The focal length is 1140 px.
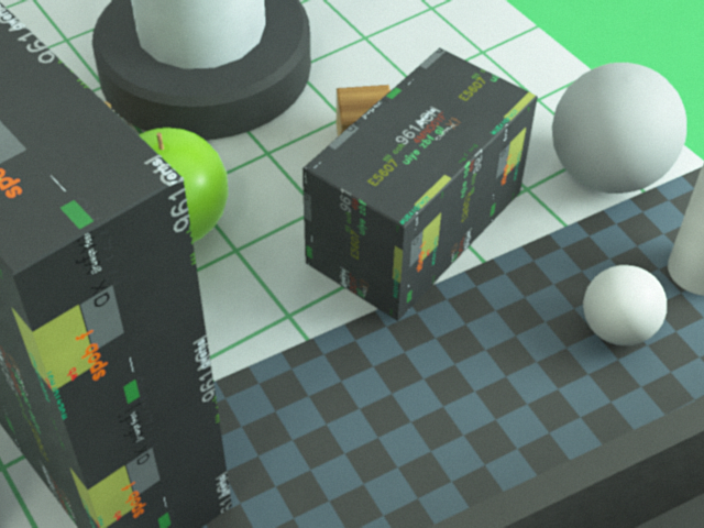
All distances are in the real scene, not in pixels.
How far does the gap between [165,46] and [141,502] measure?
295 mm

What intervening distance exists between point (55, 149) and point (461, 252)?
0.987 feet

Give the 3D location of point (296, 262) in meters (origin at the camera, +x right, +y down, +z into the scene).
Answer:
(-0.030, -0.001, 0.615)

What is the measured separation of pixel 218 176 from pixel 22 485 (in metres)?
0.18

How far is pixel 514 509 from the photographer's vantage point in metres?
0.44

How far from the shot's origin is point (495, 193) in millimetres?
613

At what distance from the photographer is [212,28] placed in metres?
0.64

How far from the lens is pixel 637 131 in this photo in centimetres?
59.6

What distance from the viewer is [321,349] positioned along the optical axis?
0.58 metres

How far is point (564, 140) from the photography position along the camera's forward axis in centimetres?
61.7

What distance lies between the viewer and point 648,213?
2.098 ft

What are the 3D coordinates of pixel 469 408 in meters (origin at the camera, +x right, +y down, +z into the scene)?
(0.057, 0.070, 0.557)

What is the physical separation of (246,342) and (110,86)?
19.0 cm

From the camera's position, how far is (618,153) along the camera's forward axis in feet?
1.97

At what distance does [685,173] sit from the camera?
0.66 m

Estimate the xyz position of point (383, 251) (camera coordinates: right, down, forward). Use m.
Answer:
(0.015, -0.006, 0.556)

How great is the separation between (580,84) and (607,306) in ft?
0.43

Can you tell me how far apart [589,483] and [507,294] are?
16.9cm
